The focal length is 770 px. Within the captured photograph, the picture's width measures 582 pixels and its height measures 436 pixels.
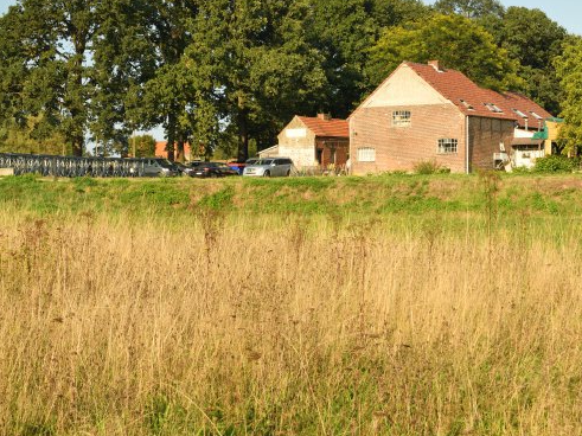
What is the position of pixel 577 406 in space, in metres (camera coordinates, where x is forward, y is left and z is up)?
(4.93, -1.79, -1.18)

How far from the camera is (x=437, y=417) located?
16.0 feet

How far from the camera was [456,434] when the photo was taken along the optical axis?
4.89m

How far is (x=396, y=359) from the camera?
5.80 meters

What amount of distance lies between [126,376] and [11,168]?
45.5 m

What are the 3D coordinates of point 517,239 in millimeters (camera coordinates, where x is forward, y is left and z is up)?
(10958, -3163, -305)

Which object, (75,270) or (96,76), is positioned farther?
(96,76)

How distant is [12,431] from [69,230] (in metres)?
7.23

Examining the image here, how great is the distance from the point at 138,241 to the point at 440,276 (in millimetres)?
4700

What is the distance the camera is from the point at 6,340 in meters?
5.95

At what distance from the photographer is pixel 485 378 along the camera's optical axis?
564cm

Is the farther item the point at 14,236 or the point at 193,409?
the point at 14,236

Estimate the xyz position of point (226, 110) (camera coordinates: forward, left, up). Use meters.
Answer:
(62.67, 5.22, 8.74)

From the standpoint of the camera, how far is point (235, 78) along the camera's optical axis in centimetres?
5915

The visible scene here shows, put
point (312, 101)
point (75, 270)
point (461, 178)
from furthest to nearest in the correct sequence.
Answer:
1. point (312, 101)
2. point (461, 178)
3. point (75, 270)

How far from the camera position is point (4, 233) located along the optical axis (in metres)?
11.1

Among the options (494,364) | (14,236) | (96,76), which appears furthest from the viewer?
(96,76)

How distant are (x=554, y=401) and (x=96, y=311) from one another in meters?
3.71

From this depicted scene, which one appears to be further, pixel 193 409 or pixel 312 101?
pixel 312 101

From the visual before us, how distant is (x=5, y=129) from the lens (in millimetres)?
52350

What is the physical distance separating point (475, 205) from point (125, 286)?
2270 cm

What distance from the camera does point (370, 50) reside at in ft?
243

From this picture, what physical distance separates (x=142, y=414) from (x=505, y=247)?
660cm
